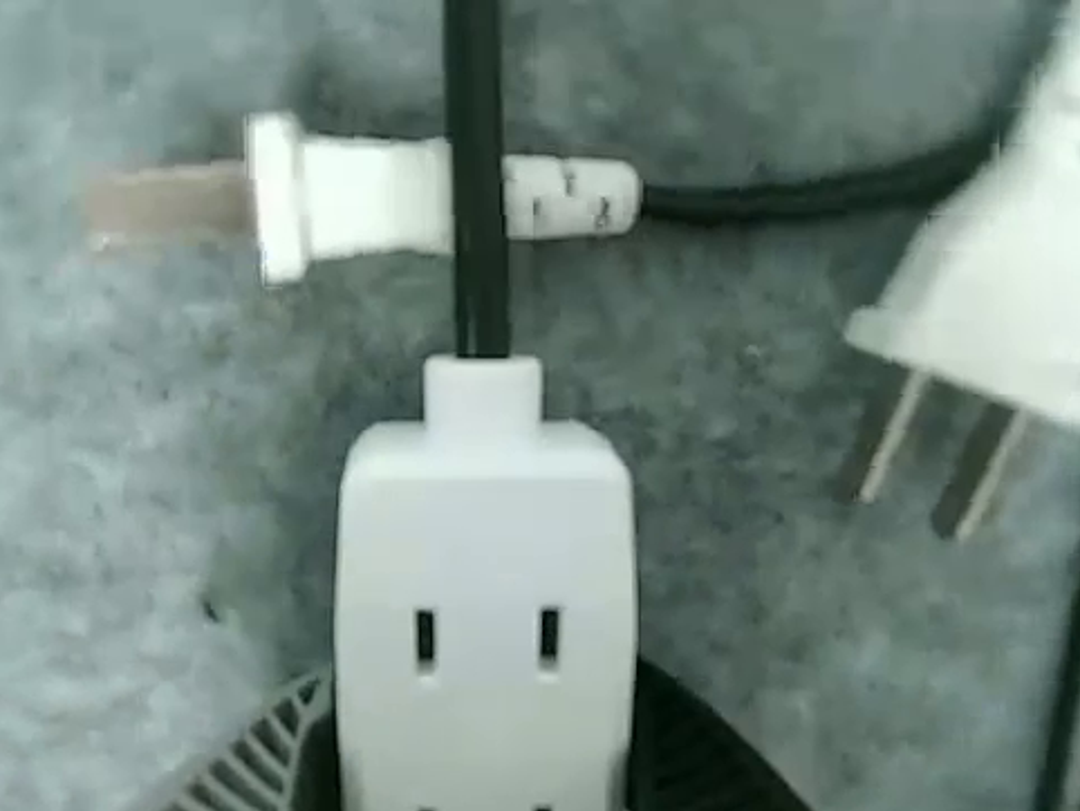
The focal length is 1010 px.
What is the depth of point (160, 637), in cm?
12.0
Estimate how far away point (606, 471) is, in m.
0.097
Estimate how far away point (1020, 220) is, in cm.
9.9
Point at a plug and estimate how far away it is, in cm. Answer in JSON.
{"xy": [485, 617], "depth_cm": 9.9}
